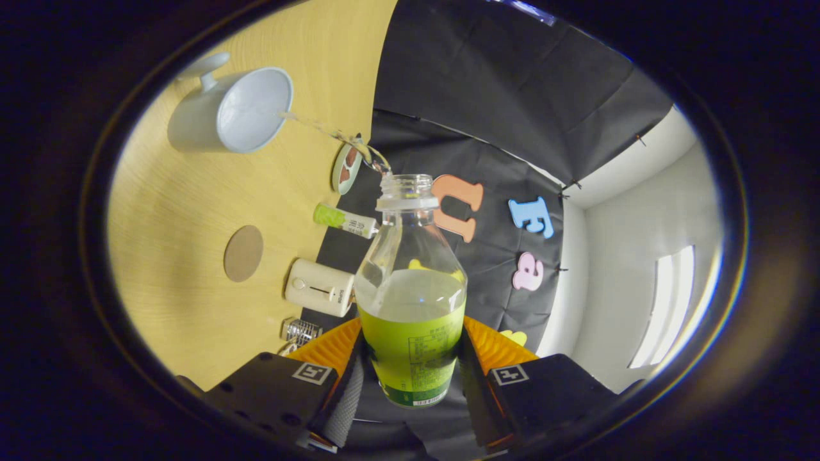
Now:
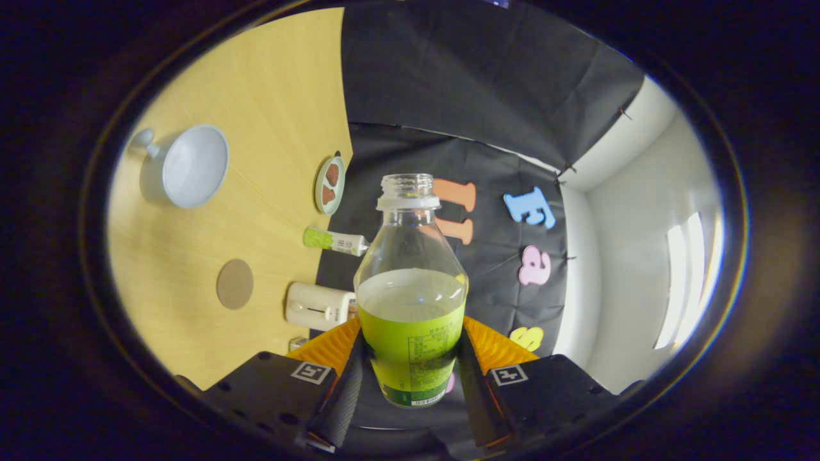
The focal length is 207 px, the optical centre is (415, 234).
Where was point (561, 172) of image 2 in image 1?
[566, 186]
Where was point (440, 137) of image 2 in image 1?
[457, 135]
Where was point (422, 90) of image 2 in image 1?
[450, 88]
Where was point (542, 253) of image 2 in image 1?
[536, 261]
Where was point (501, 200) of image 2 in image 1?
[506, 204]
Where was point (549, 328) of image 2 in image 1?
[533, 334]
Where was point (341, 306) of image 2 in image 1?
[346, 287]
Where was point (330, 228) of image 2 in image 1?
[340, 208]
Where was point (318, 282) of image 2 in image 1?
[319, 260]
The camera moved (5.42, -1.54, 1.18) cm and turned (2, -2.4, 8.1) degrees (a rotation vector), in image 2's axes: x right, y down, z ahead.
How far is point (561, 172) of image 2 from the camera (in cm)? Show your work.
In image 1: (566, 186)
Lens distortion: too large to triangulate
Estimated depth ≈ 122.4 cm
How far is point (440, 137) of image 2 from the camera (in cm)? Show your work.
In image 1: (457, 135)
Lens distortion: too large to triangulate
Estimated depth ≈ 100.2 cm
